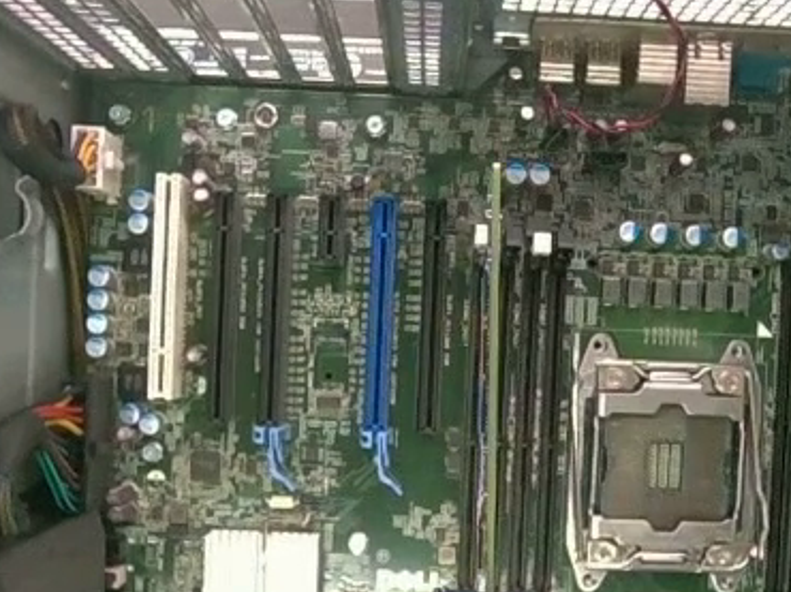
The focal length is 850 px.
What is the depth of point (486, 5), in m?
0.288
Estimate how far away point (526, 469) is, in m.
0.334
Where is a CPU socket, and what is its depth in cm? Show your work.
Pixel: (665, 490)
Opposite edges: (667, 362), (667, 569)
Size in the image = 569 - 362 = 207 px
Real size ≈ 8.3 cm
Depth = focal length × real size / size in the image = 850 × 8.3 / 207 = 34.1 cm
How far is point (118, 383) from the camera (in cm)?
32.7
